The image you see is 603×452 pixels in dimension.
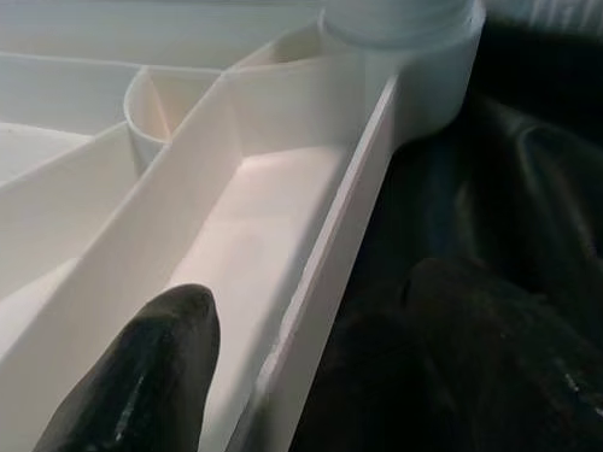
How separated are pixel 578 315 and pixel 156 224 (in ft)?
0.391

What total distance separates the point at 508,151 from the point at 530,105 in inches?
1.17

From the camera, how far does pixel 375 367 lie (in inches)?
4.92

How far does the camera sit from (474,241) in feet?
0.494

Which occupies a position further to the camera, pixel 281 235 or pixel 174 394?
pixel 281 235

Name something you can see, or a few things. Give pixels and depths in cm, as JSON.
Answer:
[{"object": "tabletop", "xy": [305, 312], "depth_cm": 10.8}]

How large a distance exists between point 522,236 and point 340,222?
5.7 centimetres

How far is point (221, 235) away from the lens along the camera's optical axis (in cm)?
17.1

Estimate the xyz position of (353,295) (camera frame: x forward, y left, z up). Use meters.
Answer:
(0.142, -0.015, -0.020)

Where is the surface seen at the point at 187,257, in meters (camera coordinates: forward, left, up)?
(0.164, 0.039, -0.011)

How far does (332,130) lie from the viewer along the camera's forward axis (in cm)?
17.6

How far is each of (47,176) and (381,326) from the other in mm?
111

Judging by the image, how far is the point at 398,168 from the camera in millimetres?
178

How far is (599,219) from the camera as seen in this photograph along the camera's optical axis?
149 millimetres

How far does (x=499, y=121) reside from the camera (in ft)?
0.596

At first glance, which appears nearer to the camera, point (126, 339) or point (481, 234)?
point (126, 339)

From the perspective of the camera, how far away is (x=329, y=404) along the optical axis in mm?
119

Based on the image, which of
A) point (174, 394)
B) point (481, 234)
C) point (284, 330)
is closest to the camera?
point (174, 394)
